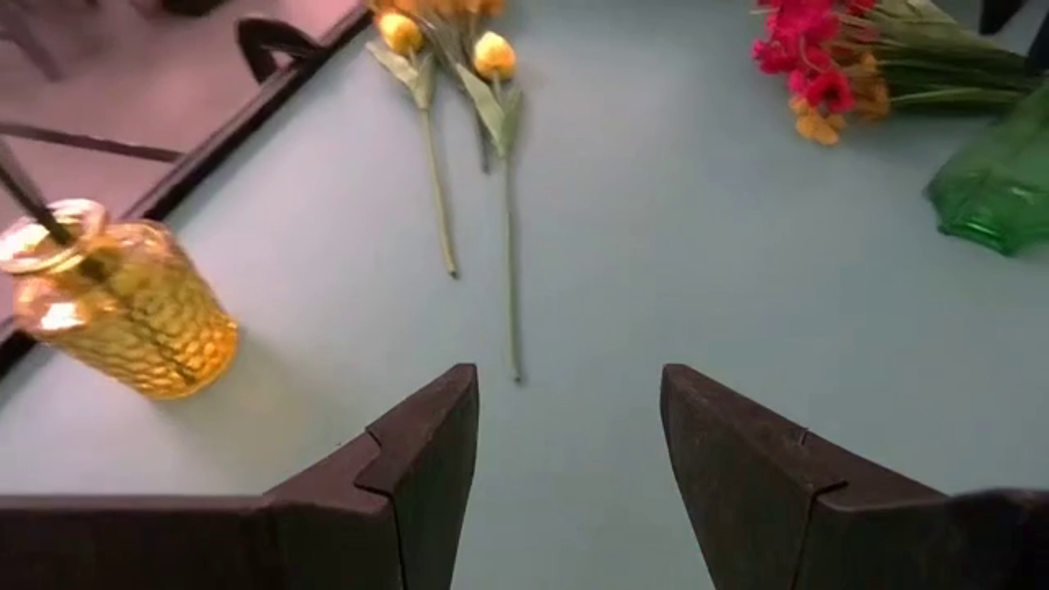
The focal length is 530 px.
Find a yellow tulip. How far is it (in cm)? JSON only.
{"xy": [494, 51], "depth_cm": 43.9}
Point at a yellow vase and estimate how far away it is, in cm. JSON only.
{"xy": [115, 297], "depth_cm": 24.1}
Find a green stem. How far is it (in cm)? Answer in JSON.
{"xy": [423, 112], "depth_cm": 43.2}
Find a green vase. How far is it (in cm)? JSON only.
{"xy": [989, 187], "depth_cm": 28.0}
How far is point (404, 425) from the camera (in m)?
0.075
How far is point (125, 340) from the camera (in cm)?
25.2
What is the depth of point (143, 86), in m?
2.622
